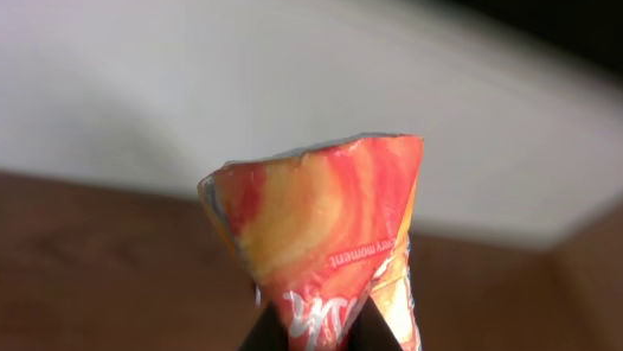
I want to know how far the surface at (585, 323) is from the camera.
33.0 in

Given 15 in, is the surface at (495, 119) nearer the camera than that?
nope

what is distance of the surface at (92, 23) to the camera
14.5 in

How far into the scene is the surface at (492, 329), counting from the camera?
27.7 in

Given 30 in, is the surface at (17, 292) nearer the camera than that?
yep

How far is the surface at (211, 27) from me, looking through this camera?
15.6 in

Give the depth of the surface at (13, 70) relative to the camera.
15.4 in

